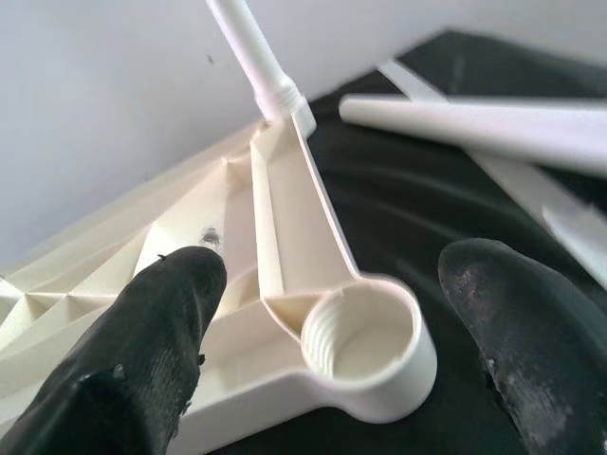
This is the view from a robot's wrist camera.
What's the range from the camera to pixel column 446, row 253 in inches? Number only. 3.9
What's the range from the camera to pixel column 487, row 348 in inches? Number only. 3.0
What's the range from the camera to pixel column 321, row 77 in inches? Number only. 18.4
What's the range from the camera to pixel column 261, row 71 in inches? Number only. 13.7
